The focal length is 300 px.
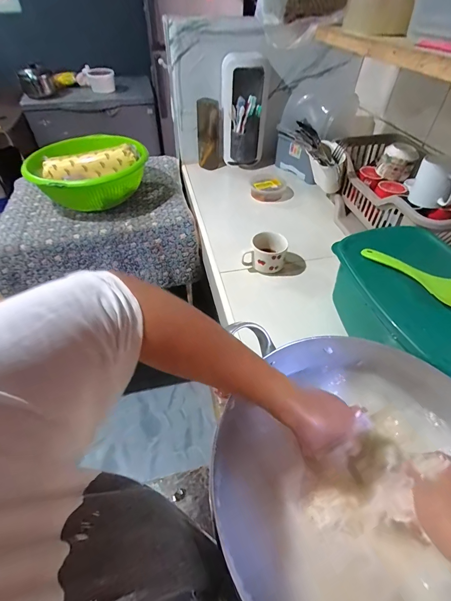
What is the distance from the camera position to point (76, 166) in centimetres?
88.1

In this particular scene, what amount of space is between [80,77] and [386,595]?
271.5cm

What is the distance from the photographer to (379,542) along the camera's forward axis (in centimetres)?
32.3

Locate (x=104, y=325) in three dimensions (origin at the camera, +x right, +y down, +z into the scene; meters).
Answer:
(-0.093, 0.019, 0.232)

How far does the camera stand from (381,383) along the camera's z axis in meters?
0.431

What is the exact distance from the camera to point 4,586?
0.469 feet

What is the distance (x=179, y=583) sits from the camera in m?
0.222

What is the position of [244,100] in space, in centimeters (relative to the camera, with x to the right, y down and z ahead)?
(5.8, -61.0, 92.6)

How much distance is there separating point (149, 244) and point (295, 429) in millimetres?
688

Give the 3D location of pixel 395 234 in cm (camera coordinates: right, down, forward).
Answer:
(32.4, -12.7, 57.9)

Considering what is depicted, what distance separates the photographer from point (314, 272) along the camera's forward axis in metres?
0.735

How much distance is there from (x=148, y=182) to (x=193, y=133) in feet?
0.897

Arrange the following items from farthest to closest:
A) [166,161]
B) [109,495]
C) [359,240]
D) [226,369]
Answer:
[166,161], [359,240], [226,369], [109,495]

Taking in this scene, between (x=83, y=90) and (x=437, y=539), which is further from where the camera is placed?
(x=83, y=90)

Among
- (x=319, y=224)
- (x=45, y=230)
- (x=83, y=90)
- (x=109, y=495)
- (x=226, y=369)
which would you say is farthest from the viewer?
(x=83, y=90)

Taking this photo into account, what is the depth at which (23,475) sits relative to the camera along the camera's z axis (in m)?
0.175

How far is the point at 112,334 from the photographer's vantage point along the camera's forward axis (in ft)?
0.781

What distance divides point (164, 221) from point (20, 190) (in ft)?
1.733

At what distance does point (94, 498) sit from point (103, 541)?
0.092ft

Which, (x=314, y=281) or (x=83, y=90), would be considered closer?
(x=314, y=281)

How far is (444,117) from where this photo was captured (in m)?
0.758

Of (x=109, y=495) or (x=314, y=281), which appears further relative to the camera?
(x=314, y=281)

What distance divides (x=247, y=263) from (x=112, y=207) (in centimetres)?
48.2
